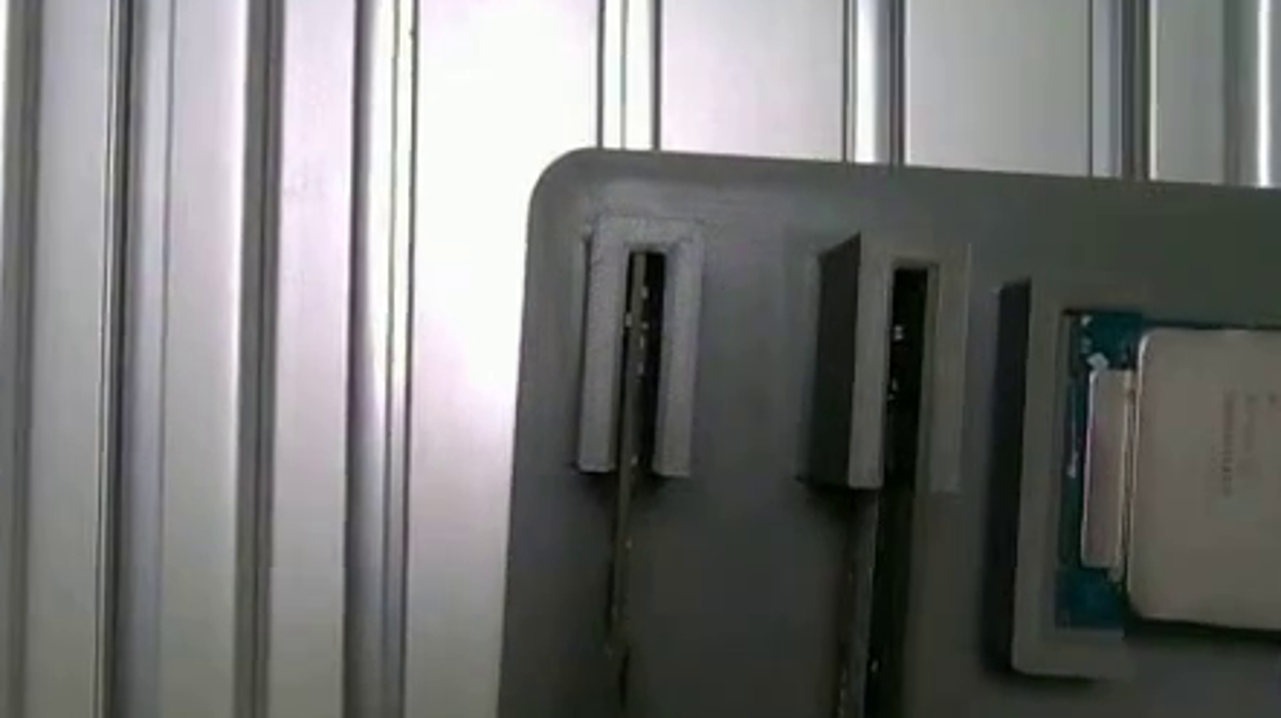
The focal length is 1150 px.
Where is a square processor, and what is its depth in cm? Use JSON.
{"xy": [1247, 467], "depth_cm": 16.0}
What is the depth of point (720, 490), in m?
0.176
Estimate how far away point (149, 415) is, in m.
0.188
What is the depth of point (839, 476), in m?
0.157
